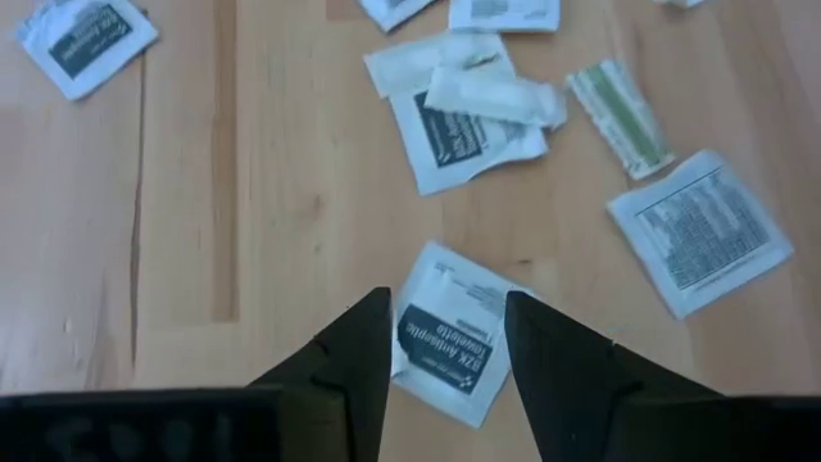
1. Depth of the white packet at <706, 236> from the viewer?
0.163m
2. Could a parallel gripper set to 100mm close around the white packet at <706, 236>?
Yes
